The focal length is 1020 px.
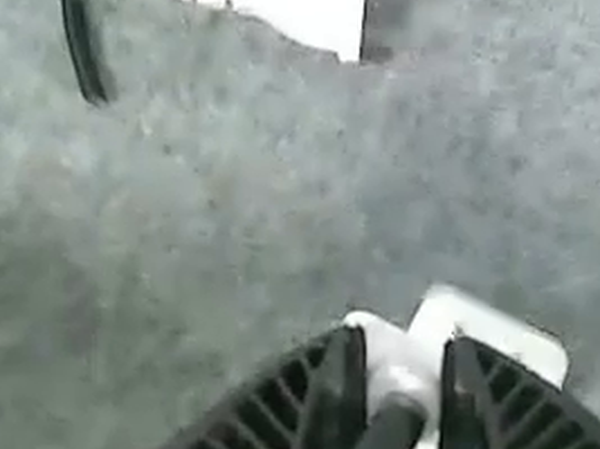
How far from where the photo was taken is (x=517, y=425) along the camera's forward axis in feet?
0.363

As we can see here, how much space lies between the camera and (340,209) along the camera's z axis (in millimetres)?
223

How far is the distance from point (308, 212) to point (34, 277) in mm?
61

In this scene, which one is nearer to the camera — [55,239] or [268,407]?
[268,407]

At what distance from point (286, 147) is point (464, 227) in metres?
0.044

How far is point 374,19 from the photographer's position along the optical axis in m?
0.229

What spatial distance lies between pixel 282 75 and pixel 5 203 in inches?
2.65

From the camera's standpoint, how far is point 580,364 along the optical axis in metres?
0.208

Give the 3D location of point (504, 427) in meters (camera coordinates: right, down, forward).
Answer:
(0.022, 0.022, 0.111)

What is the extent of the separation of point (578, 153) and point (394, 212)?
4.2cm

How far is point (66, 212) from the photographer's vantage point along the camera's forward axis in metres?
0.236

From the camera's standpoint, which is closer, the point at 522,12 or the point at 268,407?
the point at 268,407

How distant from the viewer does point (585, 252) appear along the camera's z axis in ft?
0.696

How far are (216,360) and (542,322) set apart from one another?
0.070m

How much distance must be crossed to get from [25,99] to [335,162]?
0.242ft

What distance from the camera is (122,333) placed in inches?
8.98

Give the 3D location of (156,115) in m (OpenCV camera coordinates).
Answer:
(-0.032, -0.025, 0.238)

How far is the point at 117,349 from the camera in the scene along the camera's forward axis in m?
0.227

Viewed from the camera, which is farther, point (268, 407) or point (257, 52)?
point (257, 52)

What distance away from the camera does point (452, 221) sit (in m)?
0.218

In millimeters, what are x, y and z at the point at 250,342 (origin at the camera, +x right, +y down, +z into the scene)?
(-10, 25, 223)
